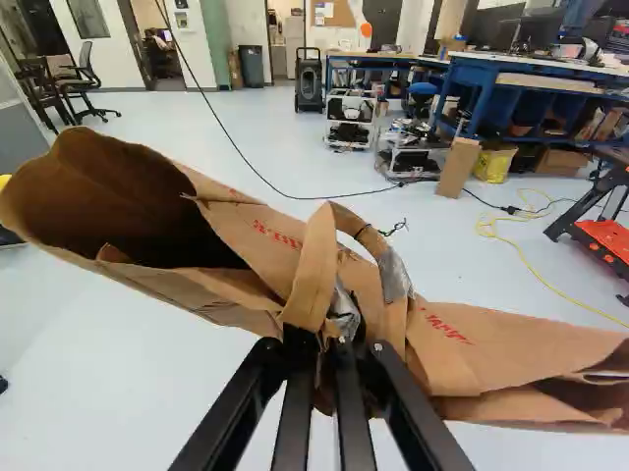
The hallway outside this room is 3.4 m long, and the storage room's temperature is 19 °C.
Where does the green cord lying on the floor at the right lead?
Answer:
The cord on the right is yellow, not green.
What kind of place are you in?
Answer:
I'm in an indoor workshop or lab with a smooth, pale floor and workbenches at the back.
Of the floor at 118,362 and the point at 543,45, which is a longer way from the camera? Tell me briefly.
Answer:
the point at 543,45
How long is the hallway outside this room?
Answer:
3.4 m
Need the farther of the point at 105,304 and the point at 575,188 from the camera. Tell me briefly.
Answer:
Farther: the point at 575,188
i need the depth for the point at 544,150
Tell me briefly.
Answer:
Roughly 8.0 ft from the viewpoint.
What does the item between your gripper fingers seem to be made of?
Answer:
It seems to be made of brown paper.
